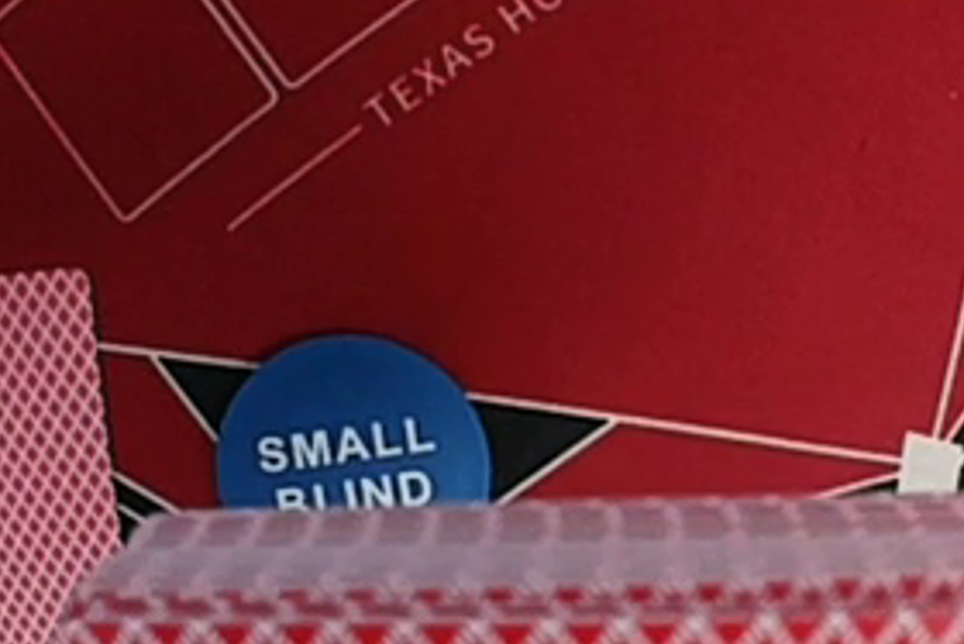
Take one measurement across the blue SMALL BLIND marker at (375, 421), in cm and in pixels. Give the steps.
Physical size ≈ 4.5 cm
Opposite edges: (225, 421), (480, 421)
Apparent size = 480 − 225 = 255 px
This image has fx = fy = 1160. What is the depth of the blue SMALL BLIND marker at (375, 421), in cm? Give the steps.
Depth = focal length × physical size ÷ apparent size = 1160 × 4.5 ÷ 255 = 20.5 cm
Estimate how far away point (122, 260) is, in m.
0.192
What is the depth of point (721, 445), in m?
0.208
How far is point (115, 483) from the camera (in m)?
0.202
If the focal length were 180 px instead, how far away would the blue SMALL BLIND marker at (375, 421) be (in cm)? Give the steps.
Depth = focal length × physical size ÷ apparent size = 180 × 4.5 ÷ 255 = 3.2 cm
